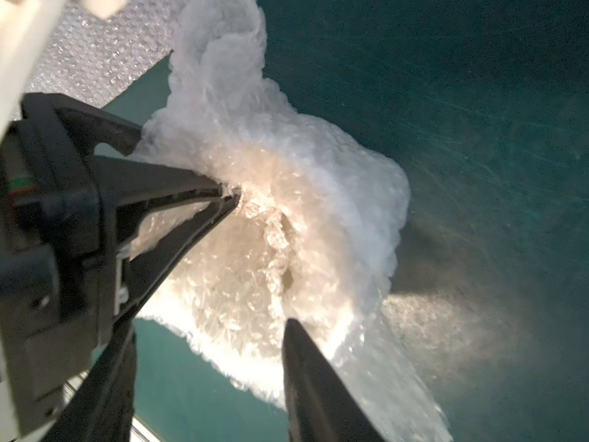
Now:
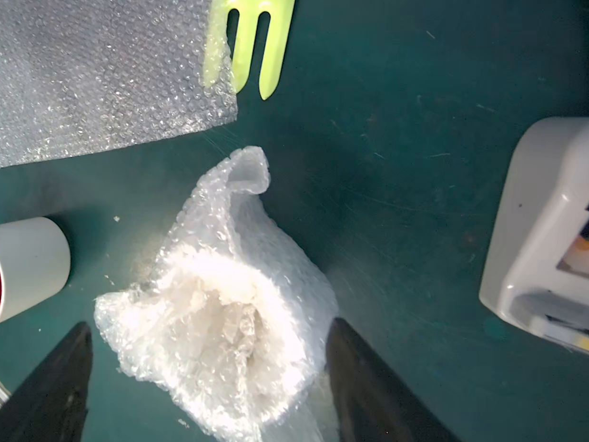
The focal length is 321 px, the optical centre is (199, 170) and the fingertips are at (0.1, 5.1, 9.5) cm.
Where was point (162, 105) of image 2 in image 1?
[148, 22]
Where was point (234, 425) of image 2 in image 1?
[270, 366]
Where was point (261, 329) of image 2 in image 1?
[292, 235]
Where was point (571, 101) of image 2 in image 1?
out of view
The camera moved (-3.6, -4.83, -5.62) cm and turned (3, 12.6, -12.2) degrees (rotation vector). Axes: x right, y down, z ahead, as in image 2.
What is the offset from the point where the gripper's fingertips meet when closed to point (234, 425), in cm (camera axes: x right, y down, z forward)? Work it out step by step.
In image 1: (270, 366)
Lens distortion: small
With the camera's turn undone = (270, 366) rotated by (-3, -12.6, 12.2) degrees = (154, 391)
Disparity in x = 154 - 234 = -80 px
Pixels from centre = 154 - 199 = -45 px
Depth = (focal length * move right - pixels from centre * move ahead) / disparity = (321 * (-3.6) - (-45) * (-5.62)) / (-80) = (-1155.6 - 252.9) / (-80) = -1408.5 / (-80) = 17.6 cm
Right of the camera ~ 1.9 cm
Down from the camera ~ 13.1 cm
Offset = (right, down, depth) - fingertips = (1.9, 13.1, 17.6) - (0.1, 5.1, 9.5) = (1.8, 8.0, 8.1) cm
Between the fingers? no
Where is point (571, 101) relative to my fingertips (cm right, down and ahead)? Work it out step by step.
In image 1: out of view, so can't triangulate
Depth by eye ~ 19.4 cm
Right of the camera ~ 22.5 cm
Down from the camera ~ -3.8 cm
Offset = (right, down, depth) - fingertips = (22.5, -3.8, 19.4) - (0.1, 5.1, 9.5) = (22.4, -8.9, 9.9) cm
Between the fingers? no
